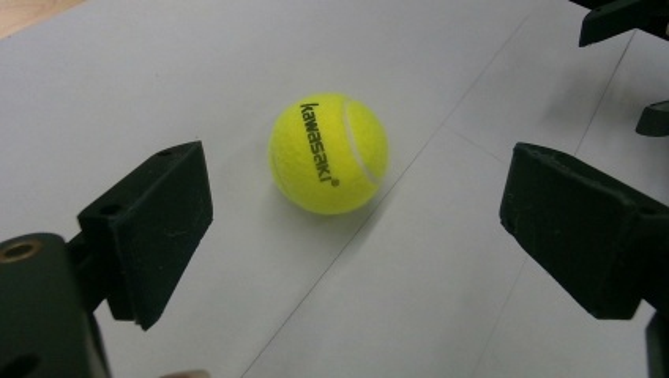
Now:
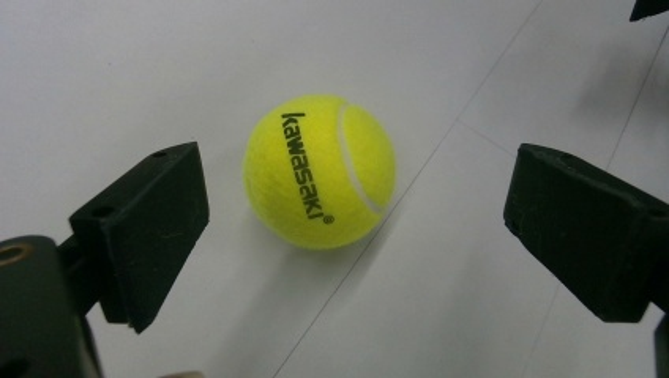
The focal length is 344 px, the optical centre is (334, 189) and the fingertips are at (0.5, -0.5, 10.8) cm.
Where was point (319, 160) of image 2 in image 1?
[329, 135]
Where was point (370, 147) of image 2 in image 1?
[368, 129]
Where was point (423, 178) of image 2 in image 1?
[413, 169]
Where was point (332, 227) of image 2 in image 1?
[337, 189]
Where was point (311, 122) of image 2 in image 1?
[323, 109]
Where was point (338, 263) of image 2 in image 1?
[341, 233]
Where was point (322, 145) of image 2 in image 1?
[331, 125]
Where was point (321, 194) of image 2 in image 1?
[330, 161]
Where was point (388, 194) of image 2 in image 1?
[382, 168]
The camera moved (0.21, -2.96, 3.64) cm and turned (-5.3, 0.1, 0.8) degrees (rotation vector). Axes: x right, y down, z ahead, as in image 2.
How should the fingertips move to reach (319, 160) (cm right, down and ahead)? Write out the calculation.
In image 1: (329, 135)
Lens distortion: small
With the camera's turn undone = (329, 135) rotated by (5.3, -0.1, -0.8) degrees = (327, 102)
Disparity in y = 102 - 160 = -58 px
Pixels from centre = 102 - 189 = -87 px
Depth = (focal length * move down - pixels from centre * move ahead) / disparity = (344 * (-2.96) - (-87) * 3.64) / (-58) = (-1018.24 - (-316.68)) / (-58) = -701.56 / (-58) = 12.1 cm
Right of the camera = (x - centre x) * depth / focal length = (319 - 334) * 12.1 / 344 = -0.5 cm
Down from the camera = (y - centre y) * depth / focal length = (160 - 189) * 12.1 / 344 = -1.0 cm
From the fingertips = (right, down, depth) - fingertips = (-0.5, -1.0, 12.1) - (0.5, -0.5, 10.8) = (-1.0, -0.5, 1.3) cm
Would closing now pinch that exact spot? maybe
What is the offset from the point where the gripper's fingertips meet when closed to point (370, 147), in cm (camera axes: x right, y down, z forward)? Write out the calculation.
In image 1: (368, 129)
Lens distortion: small
With the camera's turn undone = (368, 129) rotated by (5.3, -0.1, -0.8) degrees = (367, 95)
Disparity in y = 95 - 147 = -52 px
Pixels from centre = 95 - 189 = -94 px
Depth = (focal length * move down - pixels from centre * move ahead) / disparity = (344 * (-2.96) - (-94) * 3.64) / (-52) = (-1018.24 - (-342.16)) / (-52) = -676.08 / (-52) = 13.0 cm
Right of the camera = (x - centre x) * depth / focal length = (370 - 334) * 13.0 / 344 = 1.4 cm
Down from the camera = (y - centre y) * depth / focal length = (147 - 189) * 13.0 / 344 = -1.6 cm
From the fingertips = (right, down, depth) - fingertips = (1.4, -1.6, 13.0) - (0.5, -0.5, 10.8) = (0.9, -1.1, 2.2) cm
Would closing now pinch that exact spot? no
